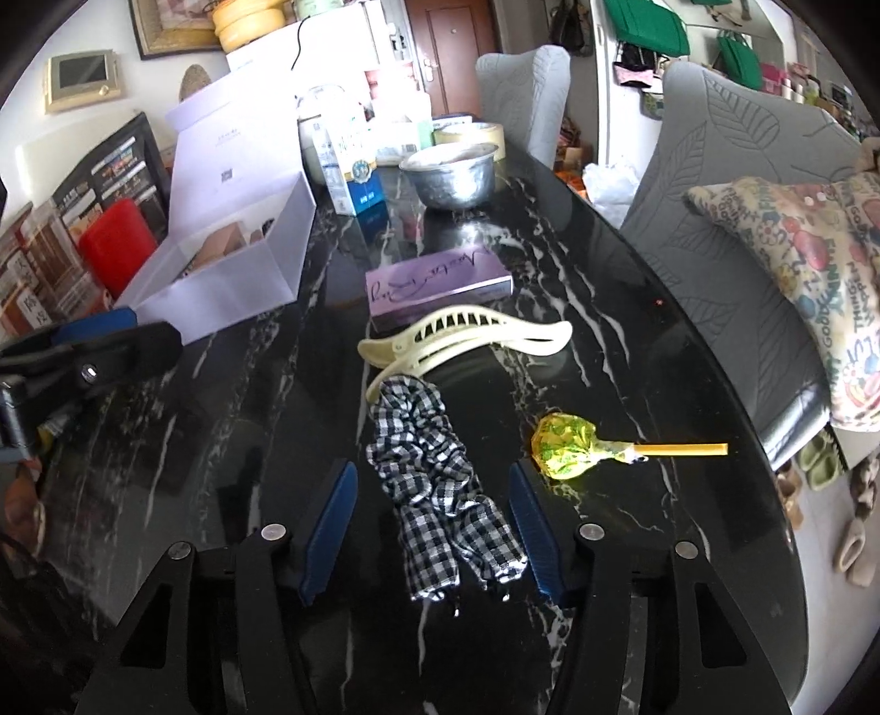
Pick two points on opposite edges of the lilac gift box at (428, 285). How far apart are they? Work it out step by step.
Physical span ≈ 8.8 cm
Opposite edges: (369, 302), (503, 265)
Span in pixels = √((503 - 369)² + (302 - 265)²) = 139 px
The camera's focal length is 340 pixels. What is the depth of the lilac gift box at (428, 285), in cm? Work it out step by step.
Distance = focal length · physical span / span in pixels = 340 · 8.8 / 139 = 21.5 cm
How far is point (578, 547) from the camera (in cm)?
6.8
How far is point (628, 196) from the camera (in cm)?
149.4
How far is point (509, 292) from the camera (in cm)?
20.7
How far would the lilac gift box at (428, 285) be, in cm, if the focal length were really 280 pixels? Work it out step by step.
Distance = focal length · physical span / span in pixels = 280 · 8.8 / 139 = 17.7 cm
